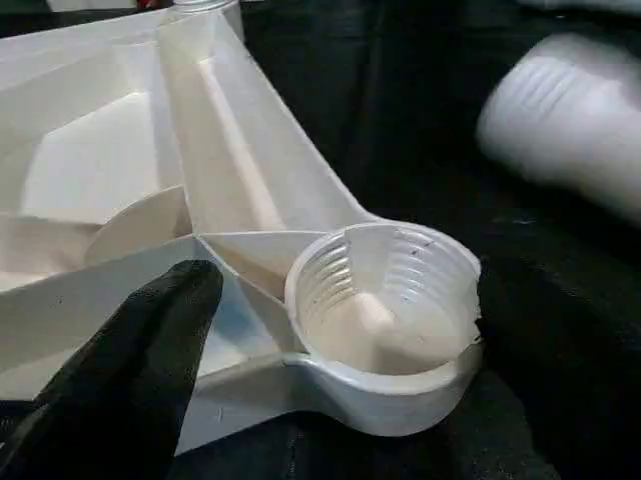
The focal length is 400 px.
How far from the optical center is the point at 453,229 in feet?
0.69

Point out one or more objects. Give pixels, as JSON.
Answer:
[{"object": "empty corner socket", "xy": [386, 301]}]

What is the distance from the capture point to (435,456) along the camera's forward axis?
0.434 ft

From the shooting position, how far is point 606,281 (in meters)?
0.18

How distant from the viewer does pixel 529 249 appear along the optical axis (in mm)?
195

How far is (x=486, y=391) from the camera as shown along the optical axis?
0.15 metres
